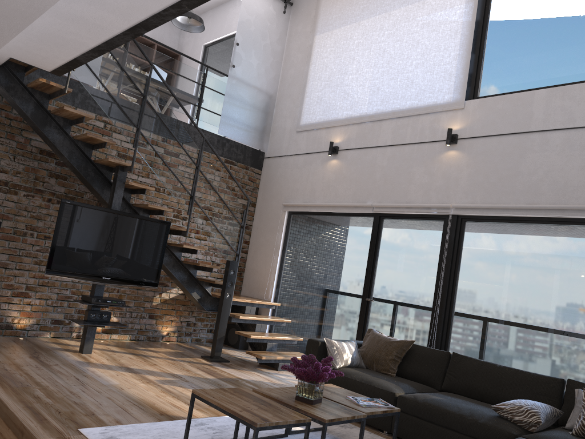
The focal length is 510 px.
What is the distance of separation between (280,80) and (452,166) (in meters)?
3.52

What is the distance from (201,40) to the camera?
9960 mm

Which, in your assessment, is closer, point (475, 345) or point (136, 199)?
point (475, 345)

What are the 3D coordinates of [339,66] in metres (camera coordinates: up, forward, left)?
(2.22, 6.99, -0.64)

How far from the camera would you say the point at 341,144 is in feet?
22.0

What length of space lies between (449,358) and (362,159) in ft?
9.09

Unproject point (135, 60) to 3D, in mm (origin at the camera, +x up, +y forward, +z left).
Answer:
(2123, 6444, 2002)

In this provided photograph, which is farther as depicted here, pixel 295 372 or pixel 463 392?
pixel 463 392

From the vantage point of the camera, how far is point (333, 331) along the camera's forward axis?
630cm

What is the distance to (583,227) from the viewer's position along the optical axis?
450cm

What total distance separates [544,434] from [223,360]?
3684 mm

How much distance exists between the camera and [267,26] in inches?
302

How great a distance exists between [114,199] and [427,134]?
3534 millimetres

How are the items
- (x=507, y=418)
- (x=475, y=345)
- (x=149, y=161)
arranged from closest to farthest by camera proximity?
(x=507, y=418) < (x=475, y=345) < (x=149, y=161)

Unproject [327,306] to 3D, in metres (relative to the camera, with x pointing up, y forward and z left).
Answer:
(-1.00, 6.45, -0.44)

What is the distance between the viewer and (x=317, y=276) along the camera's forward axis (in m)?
6.66

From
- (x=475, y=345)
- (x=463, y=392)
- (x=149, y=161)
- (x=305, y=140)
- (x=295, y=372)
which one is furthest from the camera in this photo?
(x=305, y=140)

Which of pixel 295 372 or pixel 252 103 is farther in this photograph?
pixel 252 103

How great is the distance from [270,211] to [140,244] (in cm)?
245

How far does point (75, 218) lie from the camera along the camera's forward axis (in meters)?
4.99

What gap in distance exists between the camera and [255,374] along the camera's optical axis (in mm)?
5641

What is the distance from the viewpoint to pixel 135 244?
5425mm

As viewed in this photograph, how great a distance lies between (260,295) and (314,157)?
211cm
